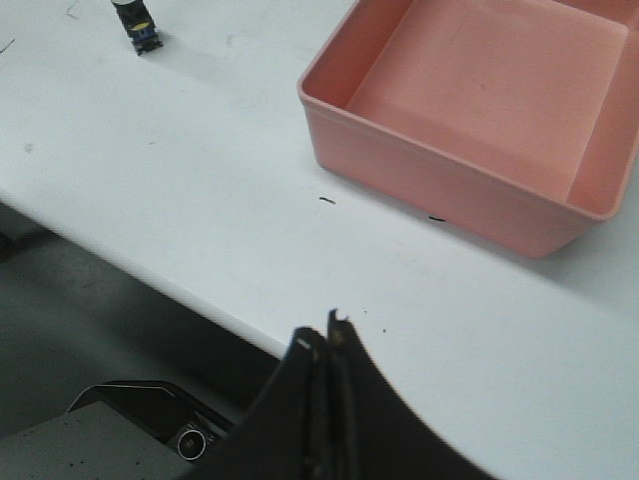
**What's the depth to the point at (347,53)?**
42.9 cm

**What's the depth to the point at (303,352)?**
9.7 cm

**What's the depth to the point at (392,216)?**
43.3 cm

**What's the depth to the point at (587,146)?**
45.6 cm

**What's the depth to the point at (328,281)?**
40.9 cm

**What's the depth to the point at (386,185)?**
42.3 cm

**the depth at the point at (136,434)?**
71.9 cm

